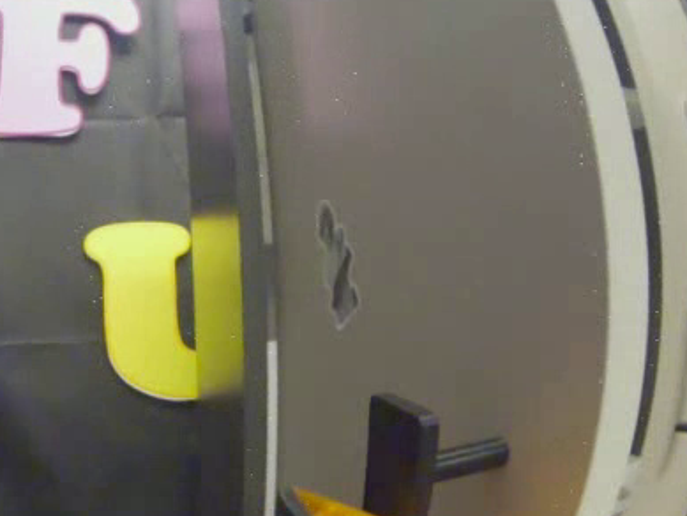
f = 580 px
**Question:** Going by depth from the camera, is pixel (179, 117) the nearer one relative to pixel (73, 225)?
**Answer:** No.

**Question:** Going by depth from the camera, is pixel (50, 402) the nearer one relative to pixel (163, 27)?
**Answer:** Yes.

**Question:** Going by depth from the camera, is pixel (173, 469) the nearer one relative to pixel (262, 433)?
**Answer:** No.

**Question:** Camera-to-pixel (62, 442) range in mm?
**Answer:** 757

